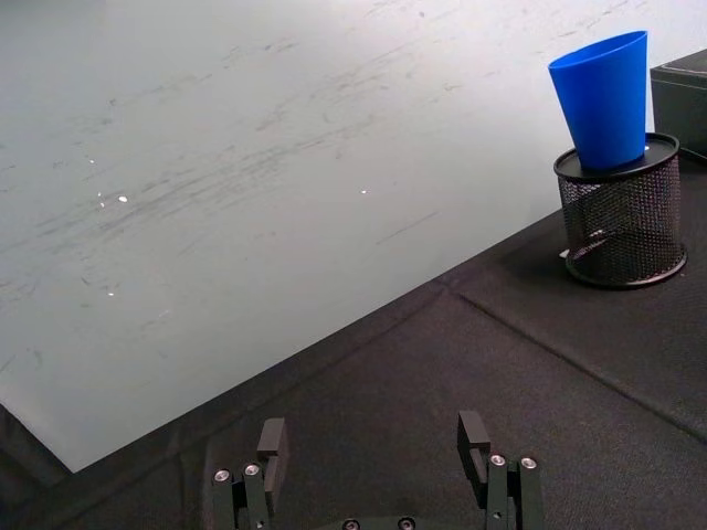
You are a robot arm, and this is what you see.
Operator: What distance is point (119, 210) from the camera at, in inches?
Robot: Approximately 23.9 inches.
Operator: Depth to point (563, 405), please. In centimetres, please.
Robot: Approximately 27.1 centimetres.
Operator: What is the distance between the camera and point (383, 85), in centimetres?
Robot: Approximately 66.0 centimetres.
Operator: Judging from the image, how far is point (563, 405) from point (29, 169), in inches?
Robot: Approximately 26.0 inches.
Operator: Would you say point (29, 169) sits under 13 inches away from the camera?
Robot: No.
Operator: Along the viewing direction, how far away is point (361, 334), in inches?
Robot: Approximately 16.8 inches.
